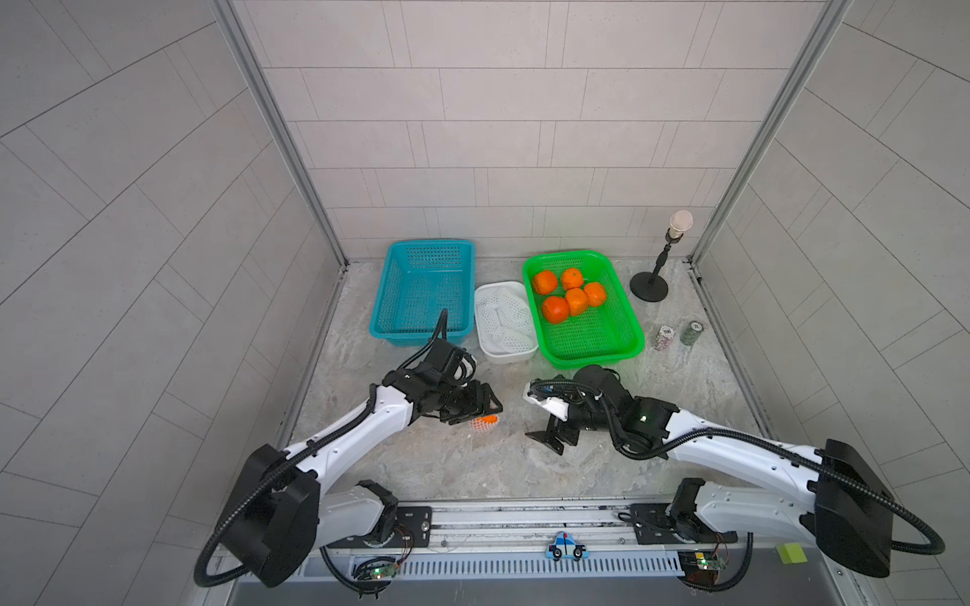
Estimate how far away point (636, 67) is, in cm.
82.7
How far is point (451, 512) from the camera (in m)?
0.77
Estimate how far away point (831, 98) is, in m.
0.77
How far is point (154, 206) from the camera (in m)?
0.61
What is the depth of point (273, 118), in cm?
87.1
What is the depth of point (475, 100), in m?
0.88
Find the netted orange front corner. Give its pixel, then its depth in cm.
(595, 294), 105.7 cm
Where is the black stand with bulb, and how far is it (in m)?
(650, 287), 1.140 m
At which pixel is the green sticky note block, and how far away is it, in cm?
(789, 553), 68.8 cm
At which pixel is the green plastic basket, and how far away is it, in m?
(583, 315), 1.078 m
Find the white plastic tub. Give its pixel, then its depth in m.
(506, 321), 1.023 m
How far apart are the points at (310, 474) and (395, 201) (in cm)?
83.0
